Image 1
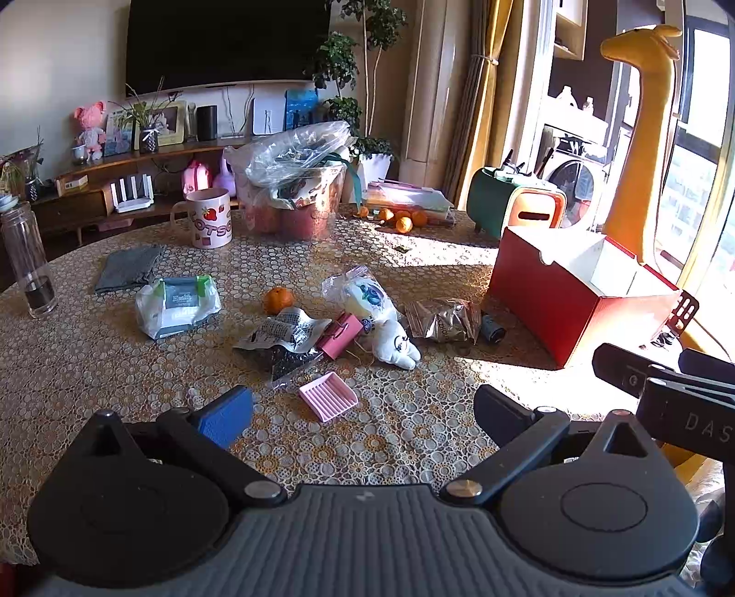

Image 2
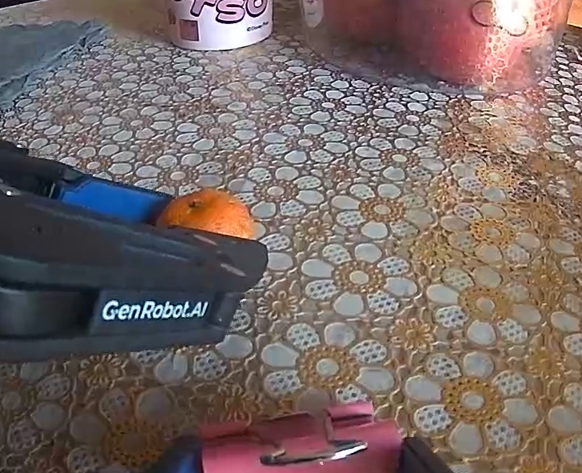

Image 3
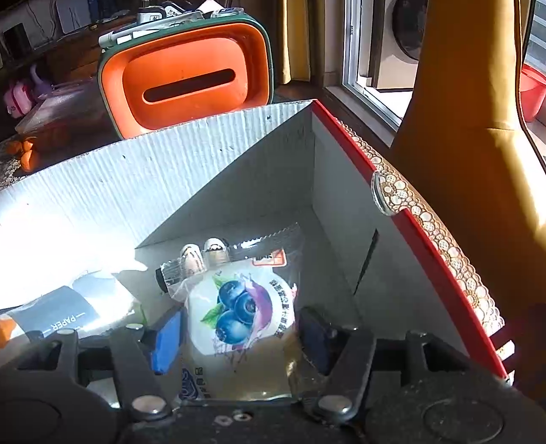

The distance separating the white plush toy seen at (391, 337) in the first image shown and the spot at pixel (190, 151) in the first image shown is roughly 1.673 m.
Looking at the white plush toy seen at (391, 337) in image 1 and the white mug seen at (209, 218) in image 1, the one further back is the white mug.
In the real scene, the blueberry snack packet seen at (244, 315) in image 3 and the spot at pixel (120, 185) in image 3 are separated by 0.152 m, point to point.
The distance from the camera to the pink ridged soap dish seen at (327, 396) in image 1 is 0.328 m.
